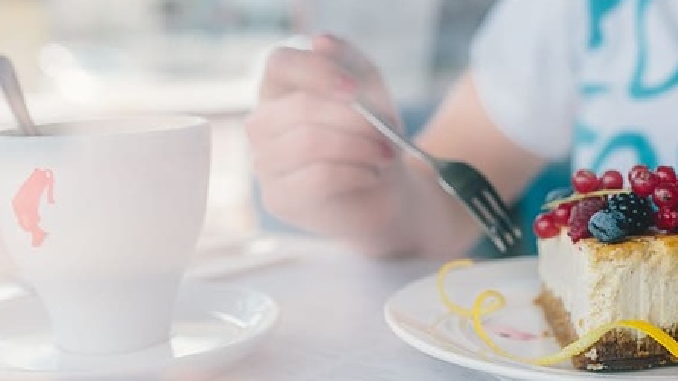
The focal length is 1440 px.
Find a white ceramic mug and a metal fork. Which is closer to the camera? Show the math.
White ceramic mug: pixel (93, 217), depth ~ 56.6 cm
Metal fork: pixel (460, 186), depth ~ 75.8 cm
Comparison: 56.6 < 75.8
Closer: white ceramic mug
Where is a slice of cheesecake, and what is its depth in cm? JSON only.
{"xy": [640, 293], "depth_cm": 60.5}
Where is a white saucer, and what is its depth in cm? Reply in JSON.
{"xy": [105, 377], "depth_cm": 55.3}
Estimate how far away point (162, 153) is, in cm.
57.4
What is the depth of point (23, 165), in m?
0.562
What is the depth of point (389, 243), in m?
0.831
